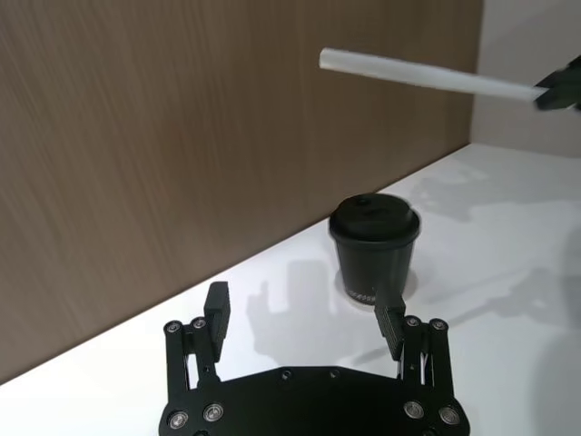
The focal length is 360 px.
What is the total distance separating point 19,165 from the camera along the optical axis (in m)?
0.301

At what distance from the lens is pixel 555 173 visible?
614 millimetres

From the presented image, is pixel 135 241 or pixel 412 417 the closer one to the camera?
pixel 412 417

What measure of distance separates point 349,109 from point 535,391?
40.2 cm

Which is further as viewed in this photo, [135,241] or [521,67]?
[521,67]

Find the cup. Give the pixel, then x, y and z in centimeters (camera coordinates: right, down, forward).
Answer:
(374, 251), at (7.4, 2.7, 31.4)

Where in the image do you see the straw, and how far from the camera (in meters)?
(427, 78), 0.171 meters

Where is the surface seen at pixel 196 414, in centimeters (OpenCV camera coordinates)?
(-2.8, 5.8, 10.6)

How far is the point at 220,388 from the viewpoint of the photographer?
0.114 meters

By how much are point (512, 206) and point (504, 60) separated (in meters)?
0.321

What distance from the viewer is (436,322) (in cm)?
14.5

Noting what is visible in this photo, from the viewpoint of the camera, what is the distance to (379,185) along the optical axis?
0.629 meters

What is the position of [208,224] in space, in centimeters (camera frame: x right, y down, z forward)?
(-10.0, 0.6, 43.7)

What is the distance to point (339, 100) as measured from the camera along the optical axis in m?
0.506

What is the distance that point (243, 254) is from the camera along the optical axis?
487 millimetres

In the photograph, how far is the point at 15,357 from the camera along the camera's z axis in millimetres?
345

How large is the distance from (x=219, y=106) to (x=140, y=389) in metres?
0.290
